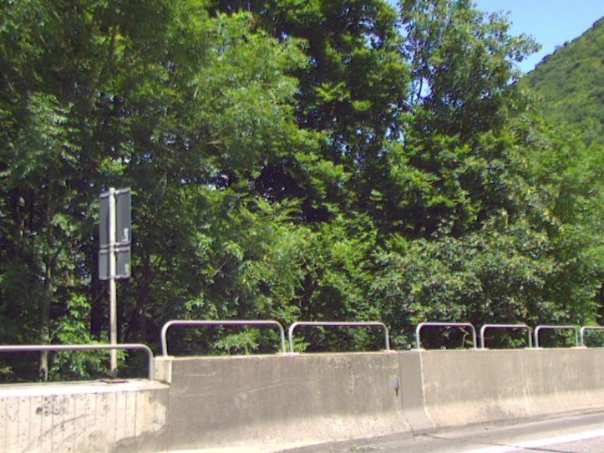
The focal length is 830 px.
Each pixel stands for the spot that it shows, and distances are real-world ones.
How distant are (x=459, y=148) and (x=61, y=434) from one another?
19.8 m

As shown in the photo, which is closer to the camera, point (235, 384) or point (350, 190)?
point (235, 384)

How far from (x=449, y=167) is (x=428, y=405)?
13969mm

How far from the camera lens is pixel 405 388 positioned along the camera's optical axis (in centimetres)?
1205

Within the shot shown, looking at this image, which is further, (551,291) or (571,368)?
(551,291)

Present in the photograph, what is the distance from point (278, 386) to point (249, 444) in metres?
0.93

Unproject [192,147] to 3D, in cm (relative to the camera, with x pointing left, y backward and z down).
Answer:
(213, -1610, -145)

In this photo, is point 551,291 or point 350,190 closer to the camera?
point 551,291

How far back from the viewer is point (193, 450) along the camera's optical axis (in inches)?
342

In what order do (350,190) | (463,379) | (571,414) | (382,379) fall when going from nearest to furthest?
(382,379) → (463,379) → (571,414) → (350,190)

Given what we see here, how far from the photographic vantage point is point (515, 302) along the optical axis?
22667 millimetres

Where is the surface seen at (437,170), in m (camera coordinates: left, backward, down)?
(-3.99, -26.01, -1.57)

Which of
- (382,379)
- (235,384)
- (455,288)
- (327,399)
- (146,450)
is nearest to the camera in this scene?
(146,450)

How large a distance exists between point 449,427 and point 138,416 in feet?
18.7

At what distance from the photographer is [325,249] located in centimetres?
2420

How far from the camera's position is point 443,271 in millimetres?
24567

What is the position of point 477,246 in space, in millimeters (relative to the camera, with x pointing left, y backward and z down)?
(-4632, -23104, 555)

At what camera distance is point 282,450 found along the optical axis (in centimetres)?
940

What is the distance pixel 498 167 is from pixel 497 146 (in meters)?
1.43

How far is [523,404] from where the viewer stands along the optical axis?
14.4 metres

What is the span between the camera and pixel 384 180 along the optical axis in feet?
87.7

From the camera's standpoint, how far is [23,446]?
24.4ft

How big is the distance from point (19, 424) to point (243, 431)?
2.94 m
